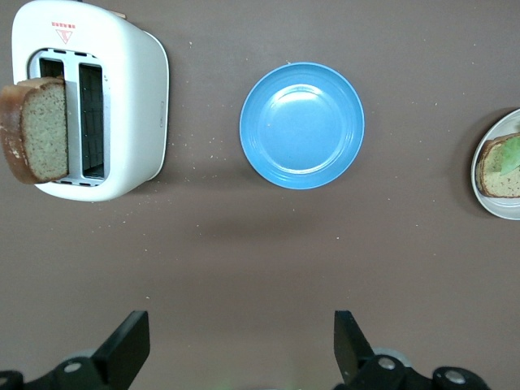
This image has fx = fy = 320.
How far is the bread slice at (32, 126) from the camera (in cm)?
32.0
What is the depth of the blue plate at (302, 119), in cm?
49.8
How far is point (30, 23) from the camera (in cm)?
32.7
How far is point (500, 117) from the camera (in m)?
0.526
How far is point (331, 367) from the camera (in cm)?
66.4
